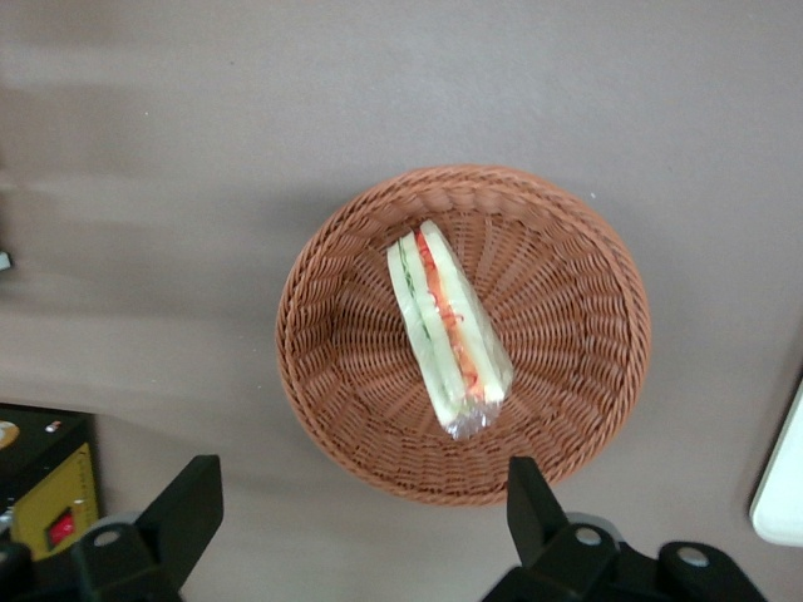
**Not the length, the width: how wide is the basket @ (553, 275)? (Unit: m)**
0.290 m

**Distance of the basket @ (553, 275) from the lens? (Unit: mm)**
401 mm

